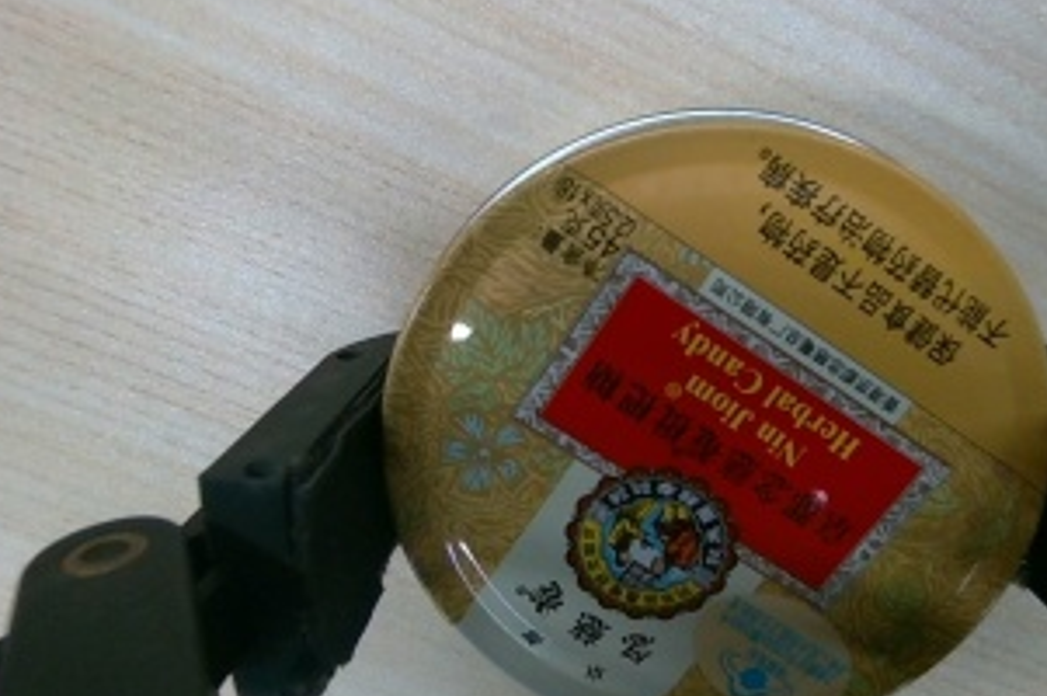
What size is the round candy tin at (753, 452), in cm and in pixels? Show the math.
Real size ≈ 6.1 cm
Edge pixels: (454, 243), (984, 614)
Size in the image = sqrt((984 - 454)^2 + (614 - 243)^2) = 647 px
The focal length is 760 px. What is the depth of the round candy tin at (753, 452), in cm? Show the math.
Distance from the camera = focal length * real size / size in the image = 760 * 6.1 / 647 = 7.2 cm
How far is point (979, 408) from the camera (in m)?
0.07
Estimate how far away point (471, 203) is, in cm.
9.5
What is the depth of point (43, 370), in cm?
10.2
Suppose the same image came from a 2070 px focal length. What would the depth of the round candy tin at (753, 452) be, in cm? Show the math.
Distance from the camera = focal length * real size / size in the image = 2070 * 6.1 / 647 = 19.5 cm
